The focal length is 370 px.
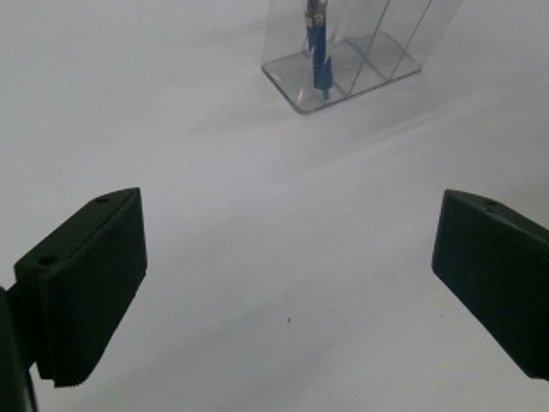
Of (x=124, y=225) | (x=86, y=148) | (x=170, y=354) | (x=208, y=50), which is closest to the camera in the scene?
(x=124, y=225)

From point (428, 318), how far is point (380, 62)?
0.176 meters

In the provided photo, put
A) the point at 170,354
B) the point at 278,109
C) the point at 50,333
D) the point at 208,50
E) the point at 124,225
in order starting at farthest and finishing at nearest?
the point at 208,50 > the point at 278,109 > the point at 170,354 > the point at 124,225 > the point at 50,333

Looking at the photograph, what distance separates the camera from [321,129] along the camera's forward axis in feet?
0.853

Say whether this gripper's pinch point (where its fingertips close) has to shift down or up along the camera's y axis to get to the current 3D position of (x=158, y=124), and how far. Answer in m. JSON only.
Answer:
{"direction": "up", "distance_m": 0.060}

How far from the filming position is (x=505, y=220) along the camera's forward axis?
84 millimetres

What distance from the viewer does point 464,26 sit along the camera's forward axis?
35.9 centimetres

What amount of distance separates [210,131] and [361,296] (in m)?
0.139

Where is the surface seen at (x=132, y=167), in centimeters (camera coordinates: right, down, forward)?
(-8.5, -2.3, 22.1)

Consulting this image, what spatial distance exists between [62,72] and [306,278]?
0.709 feet

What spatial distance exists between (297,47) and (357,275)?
0.499 feet

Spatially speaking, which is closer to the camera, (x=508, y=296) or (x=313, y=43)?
(x=508, y=296)

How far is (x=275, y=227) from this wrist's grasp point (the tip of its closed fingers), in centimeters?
10.3

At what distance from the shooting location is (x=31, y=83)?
24.3 cm

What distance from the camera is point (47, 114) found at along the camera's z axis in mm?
232

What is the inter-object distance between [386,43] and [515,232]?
0.690ft

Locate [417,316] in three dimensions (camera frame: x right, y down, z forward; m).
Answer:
(0.076, 0.059, 0.200)

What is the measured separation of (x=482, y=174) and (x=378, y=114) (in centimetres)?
8.4

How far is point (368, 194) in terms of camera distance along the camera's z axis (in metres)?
0.237

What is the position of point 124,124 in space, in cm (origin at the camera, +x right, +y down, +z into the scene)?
(-9.7, -5.3, 23.6)

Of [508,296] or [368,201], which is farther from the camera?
[368,201]

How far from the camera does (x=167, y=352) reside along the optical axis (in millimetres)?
172

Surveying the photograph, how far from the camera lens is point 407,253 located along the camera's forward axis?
8.63 inches

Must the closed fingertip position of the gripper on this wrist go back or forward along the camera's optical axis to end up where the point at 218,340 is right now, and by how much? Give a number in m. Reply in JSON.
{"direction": "forward", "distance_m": 0.066}

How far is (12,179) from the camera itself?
20.4 centimetres

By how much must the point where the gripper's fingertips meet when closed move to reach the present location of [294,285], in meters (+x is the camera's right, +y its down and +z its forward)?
(0.003, 0.036, 0.086)

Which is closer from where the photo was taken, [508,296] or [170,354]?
[508,296]
